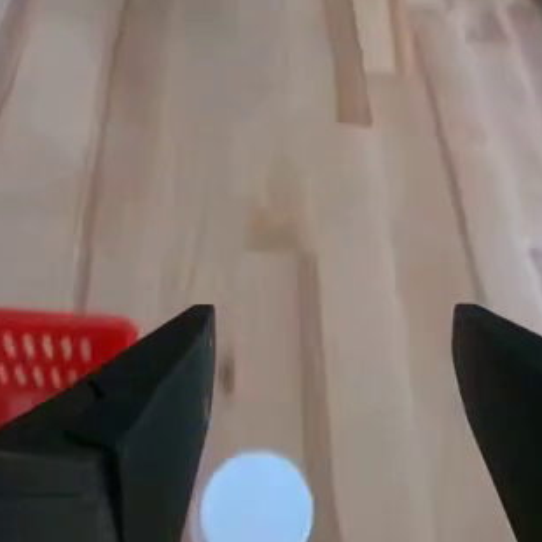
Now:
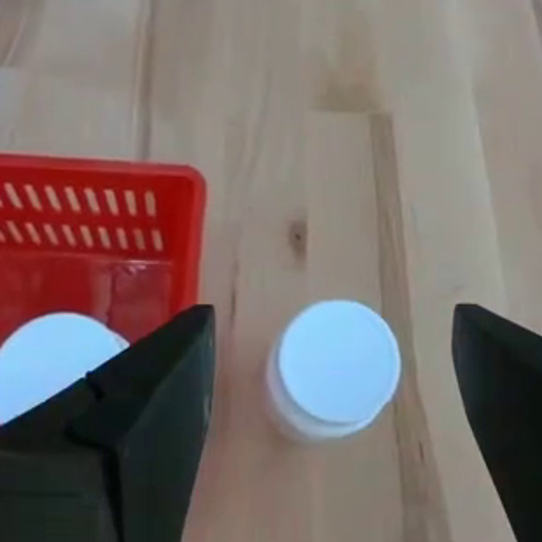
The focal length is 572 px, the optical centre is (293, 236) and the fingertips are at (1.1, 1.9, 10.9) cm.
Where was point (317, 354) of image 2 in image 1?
[237, 504]
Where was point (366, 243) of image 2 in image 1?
[289, 381]
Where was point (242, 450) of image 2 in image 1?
out of view
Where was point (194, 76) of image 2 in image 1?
[135, 215]
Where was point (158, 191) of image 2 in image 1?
[93, 339]
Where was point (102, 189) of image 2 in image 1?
[39, 336]
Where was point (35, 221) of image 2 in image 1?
out of view
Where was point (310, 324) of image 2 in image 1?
[230, 477]
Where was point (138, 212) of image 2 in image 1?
[73, 356]
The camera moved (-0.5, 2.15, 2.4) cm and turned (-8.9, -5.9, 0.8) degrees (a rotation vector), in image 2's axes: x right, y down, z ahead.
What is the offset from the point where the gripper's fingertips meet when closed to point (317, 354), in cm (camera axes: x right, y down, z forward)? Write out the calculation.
Match in image 1: (237, 504)
Lens distortion: small
Corrected for the turn = (237, 504) rotated by (8.9, 5.9, -0.8) degrees = (301, 402)
Shift in y = 402 − 354 = 48 px
Pixels from centre = 402 − 236 = 166 px
Depth = (focal length × move down − pixels from centre × move ahead) / shift = (572 × 2.15 − 166 × 2.4) / 48 = (1229.8 − 398.4) / 48 = 831.4 / 48 = 17.3 cm
Right of the camera = (x − centre x) × depth / focal length = (317 − 293) × 17.3 / 572 = 0.7 cm
Down from the camera = (y − centre y) × depth / focal length = (354 − 236) × 17.3 / 572 = 3.6 cm
Offset = (right, down, depth) − fingertips = (0.7, 3.6, 17.3) − (1.1, 1.9, 10.9) = (-0.4, 1.7, 6.4) cm
Between the fingers? no
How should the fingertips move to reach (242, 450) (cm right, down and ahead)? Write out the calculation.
Match in image 1: out of view, so can't triangulate
Estimated depth ≈ 21.8 cm
Right of the camera = (x − centre x) × depth / focal length = (242 − 293) × 21.8 / 572 = -1.9 cm
Down from the camera = (y − centre y) × depth / focal length = (450 − 236) × 21.8 / 572 = 8.2 cm
Offset = (right, down, depth) − fingertips = (-1.9, 8.2, 21.8) − (1.1, 1.9, 10.9) = (-3.0, 6.3, 10.9) cm
Between the fingers? no
